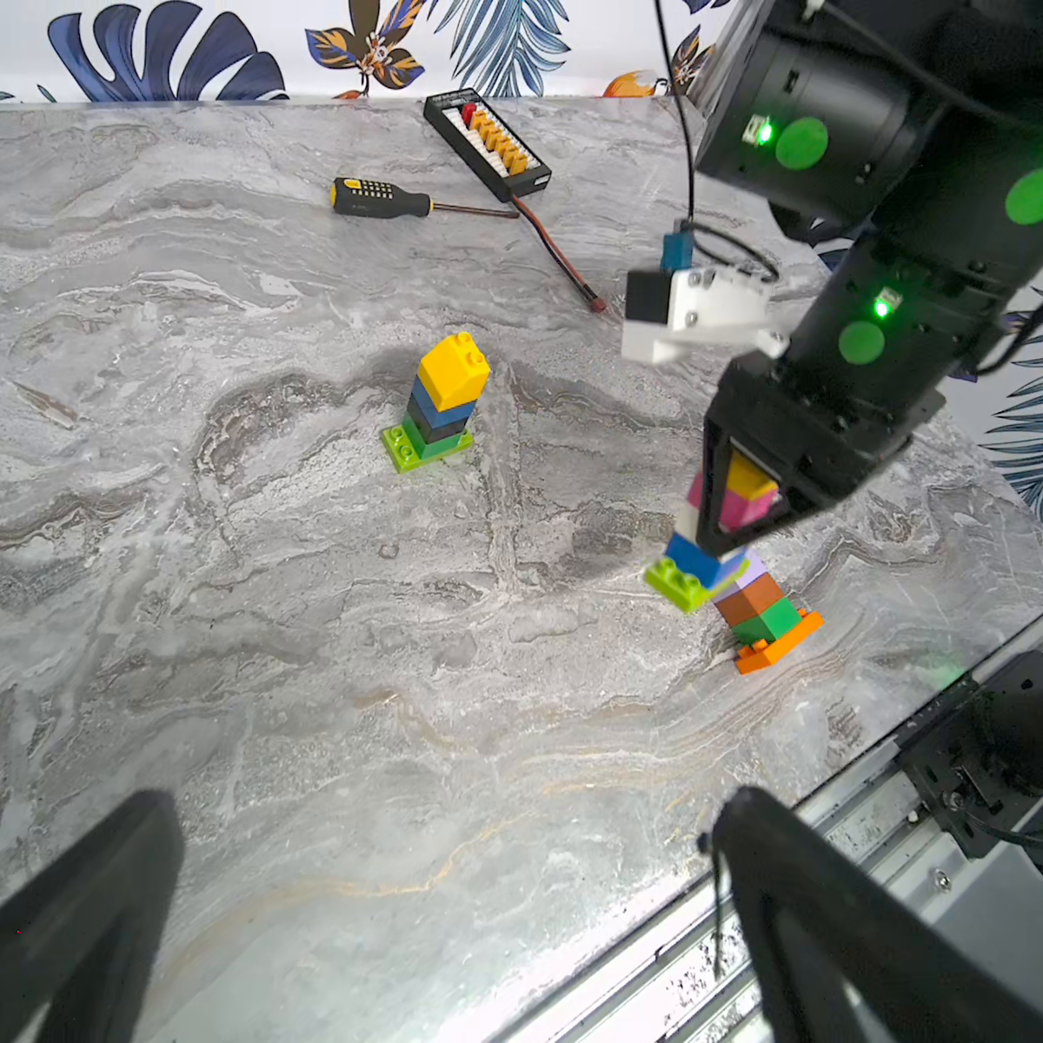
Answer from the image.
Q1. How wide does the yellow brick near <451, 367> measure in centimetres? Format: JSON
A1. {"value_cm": 4.2}

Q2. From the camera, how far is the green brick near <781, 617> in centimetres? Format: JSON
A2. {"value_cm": 41.0}

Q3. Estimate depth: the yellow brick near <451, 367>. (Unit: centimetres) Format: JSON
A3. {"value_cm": 36.9}

